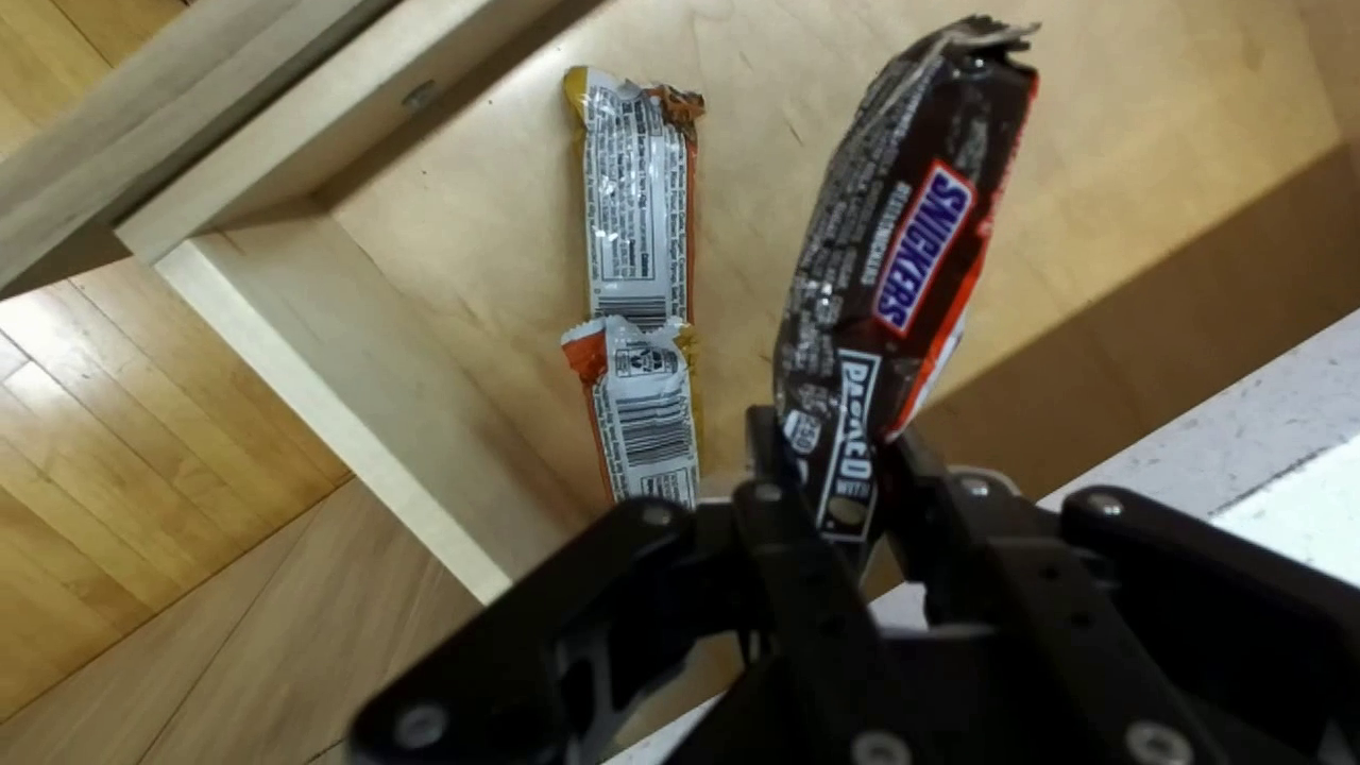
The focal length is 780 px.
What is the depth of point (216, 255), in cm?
21.0
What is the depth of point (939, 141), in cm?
12.4
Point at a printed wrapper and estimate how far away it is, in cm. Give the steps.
Location: (630, 362)
Endpoints: (589, 415), (698, 408)
Apparent size = sqrt((698 - 589)^2 + (415 - 408)^2) = 109 px
Actual size: about 3.9 cm
Distance = focal length * actual size / apparent size = 780 * 3.9 / 109 = 27.9 cm
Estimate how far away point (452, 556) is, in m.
0.242
